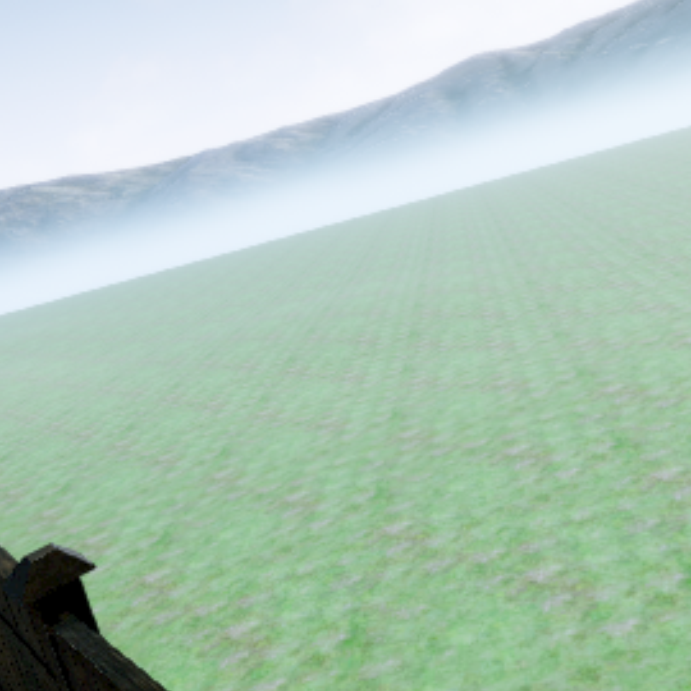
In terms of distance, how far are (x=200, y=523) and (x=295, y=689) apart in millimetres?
3731

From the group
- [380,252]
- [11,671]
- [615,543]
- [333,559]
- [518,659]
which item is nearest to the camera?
[11,671]

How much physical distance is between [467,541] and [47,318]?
39919 millimetres

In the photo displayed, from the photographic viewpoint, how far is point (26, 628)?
4.09m

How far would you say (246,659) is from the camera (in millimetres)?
6615

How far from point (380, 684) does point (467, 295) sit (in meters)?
13.3

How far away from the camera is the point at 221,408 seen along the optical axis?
47.2 ft

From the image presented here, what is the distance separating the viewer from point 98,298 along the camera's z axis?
46988mm

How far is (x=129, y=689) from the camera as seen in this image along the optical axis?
2.78 metres

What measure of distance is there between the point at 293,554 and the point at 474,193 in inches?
1524

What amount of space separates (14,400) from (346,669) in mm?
17211

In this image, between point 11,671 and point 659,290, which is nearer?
point 11,671

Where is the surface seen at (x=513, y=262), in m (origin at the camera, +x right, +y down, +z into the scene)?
(4.30, -2.20, 21.18)

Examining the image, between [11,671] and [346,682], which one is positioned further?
[346,682]

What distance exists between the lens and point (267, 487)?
10052 mm

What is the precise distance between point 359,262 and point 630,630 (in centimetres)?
2491

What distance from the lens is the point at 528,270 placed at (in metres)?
19.7

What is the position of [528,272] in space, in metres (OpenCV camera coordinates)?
(4.31, -1.78, 19.42)

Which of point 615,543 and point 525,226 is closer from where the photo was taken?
point 615,543

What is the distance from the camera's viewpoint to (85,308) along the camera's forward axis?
141ft

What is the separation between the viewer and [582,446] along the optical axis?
28.4ft

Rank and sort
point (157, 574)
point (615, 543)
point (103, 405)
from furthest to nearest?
point (103, 405) > point (157, 574) > point (615, 543)

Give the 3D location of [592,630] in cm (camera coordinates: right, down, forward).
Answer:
(167, 193, 577)
